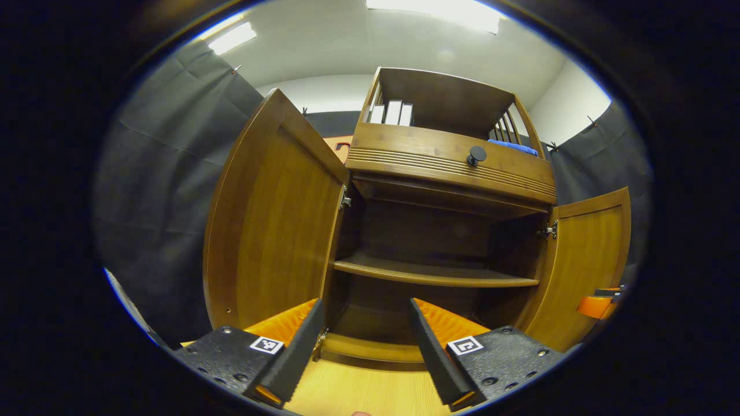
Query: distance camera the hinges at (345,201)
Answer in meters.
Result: 0.387 m
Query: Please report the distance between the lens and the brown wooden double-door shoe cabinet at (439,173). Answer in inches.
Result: 14.3 in
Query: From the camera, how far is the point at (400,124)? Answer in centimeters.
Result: 50.7 cm
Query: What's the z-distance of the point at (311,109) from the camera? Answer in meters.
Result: 1.236 m
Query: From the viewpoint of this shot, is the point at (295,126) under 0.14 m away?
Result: no
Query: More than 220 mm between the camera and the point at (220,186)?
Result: no
